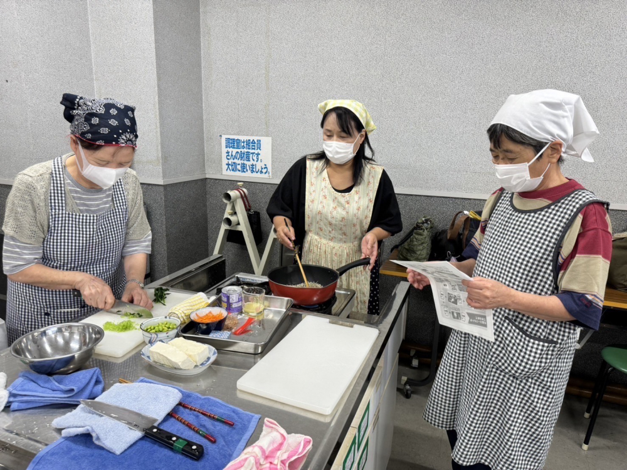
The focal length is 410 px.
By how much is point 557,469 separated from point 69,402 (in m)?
2.34

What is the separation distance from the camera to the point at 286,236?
1992mm

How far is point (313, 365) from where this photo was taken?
110 centimetres

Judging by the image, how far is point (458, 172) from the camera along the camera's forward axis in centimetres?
273

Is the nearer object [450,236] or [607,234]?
[607,234]

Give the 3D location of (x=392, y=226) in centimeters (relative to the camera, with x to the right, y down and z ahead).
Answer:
(40, -4, 202)

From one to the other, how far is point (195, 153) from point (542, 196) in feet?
8.75

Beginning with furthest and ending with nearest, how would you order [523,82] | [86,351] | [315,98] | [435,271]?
[315,98], [523,82], [435,271], [86,351]

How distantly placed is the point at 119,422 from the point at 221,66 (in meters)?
2.90

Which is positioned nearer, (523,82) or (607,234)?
(607,234)

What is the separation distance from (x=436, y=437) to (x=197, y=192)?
8.12ft

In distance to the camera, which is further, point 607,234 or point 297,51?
point 297,51

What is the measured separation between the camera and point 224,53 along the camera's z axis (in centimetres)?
313

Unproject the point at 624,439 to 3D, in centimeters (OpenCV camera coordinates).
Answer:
(181, 119, 235)

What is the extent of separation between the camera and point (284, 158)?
3148 millimetres

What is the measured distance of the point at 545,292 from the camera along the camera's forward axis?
4.05 ft

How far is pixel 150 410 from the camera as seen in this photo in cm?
87

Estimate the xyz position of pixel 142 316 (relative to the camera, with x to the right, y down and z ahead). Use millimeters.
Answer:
(-551, 262, 1306)

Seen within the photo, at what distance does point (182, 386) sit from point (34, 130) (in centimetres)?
301

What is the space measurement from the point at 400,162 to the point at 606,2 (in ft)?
4.67

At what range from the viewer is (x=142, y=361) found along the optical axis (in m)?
1.11

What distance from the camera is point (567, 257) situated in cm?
118

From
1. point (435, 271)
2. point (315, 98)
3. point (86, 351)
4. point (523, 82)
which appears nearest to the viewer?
point (86, 351)
